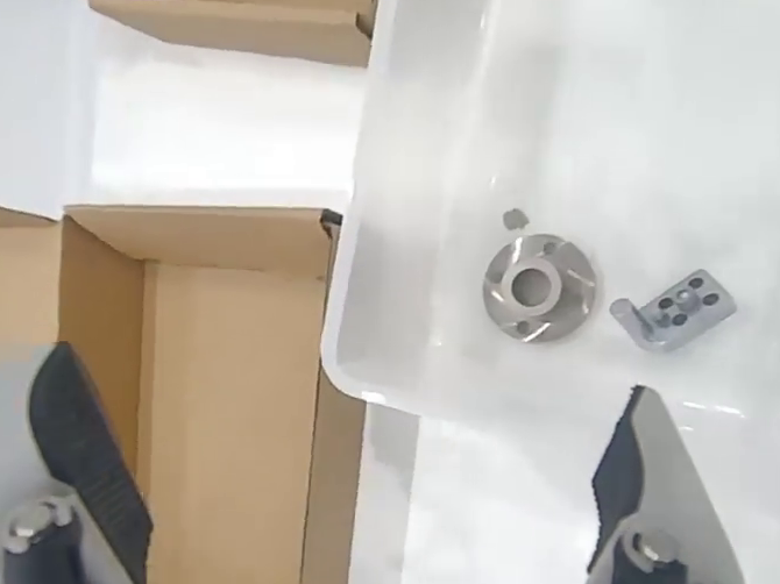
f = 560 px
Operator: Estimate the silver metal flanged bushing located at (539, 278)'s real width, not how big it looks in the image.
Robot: 5.3 centimetres
